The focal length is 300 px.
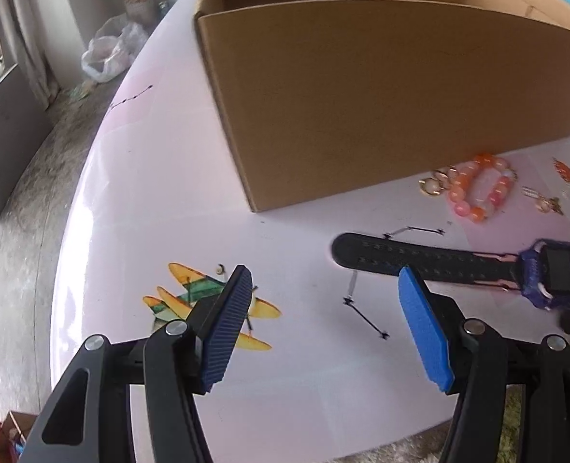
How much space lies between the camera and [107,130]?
8.85 inches

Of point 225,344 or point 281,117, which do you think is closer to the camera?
point 225,344

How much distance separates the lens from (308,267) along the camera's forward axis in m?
0.151

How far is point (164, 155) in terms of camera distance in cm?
20.0

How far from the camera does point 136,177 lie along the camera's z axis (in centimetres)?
19.2

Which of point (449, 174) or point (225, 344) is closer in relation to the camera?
point (225, 344)

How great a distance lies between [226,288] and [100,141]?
0.691ft

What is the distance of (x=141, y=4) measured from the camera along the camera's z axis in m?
1.222

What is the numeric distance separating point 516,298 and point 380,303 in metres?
0.081

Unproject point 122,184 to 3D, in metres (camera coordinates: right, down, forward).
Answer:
(-0.120, -0.030, 0.192)

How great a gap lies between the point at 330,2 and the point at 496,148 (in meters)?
0.167

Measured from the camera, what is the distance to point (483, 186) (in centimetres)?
16.1

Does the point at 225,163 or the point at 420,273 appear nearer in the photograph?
the point at 420,273

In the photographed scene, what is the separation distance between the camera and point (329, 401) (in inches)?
4.69

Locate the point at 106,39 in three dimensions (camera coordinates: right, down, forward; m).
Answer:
(-0.947, -0.902, 1.055)

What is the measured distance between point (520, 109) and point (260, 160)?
6.28 inches

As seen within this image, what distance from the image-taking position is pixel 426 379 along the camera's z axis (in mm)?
117

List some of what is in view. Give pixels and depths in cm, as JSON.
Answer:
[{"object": "pale pink tabletop", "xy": [179, 189], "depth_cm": 18.3}]
